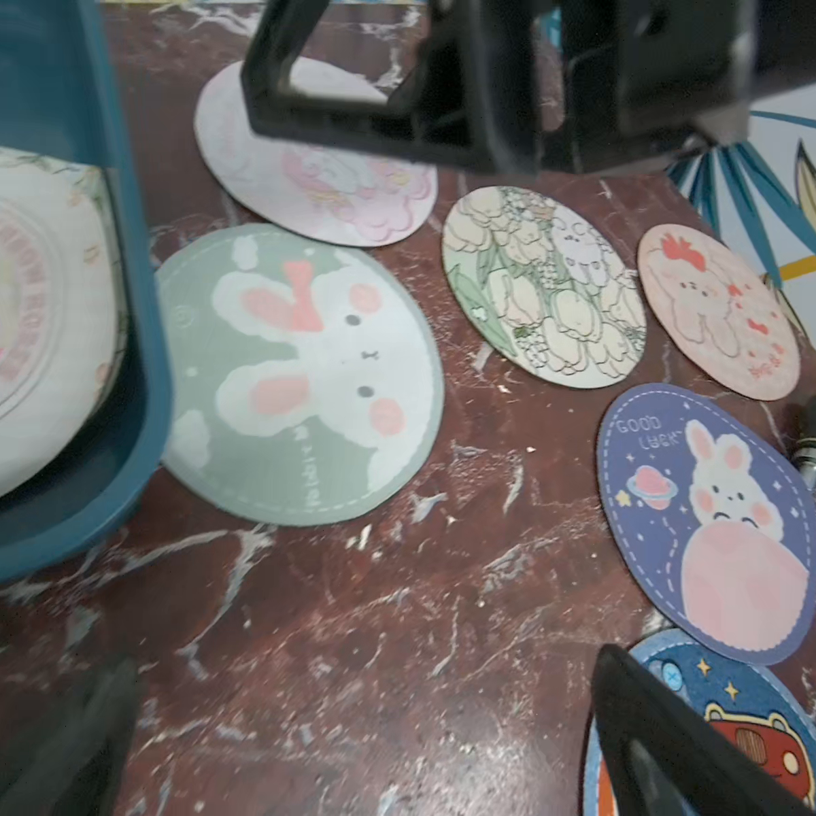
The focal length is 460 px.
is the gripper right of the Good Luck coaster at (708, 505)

No.

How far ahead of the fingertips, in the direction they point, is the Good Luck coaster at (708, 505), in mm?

190 mm along the approach axis.

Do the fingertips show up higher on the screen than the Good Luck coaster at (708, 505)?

No.

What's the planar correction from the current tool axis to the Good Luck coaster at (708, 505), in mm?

Move 238 mm right and 112 mm down.

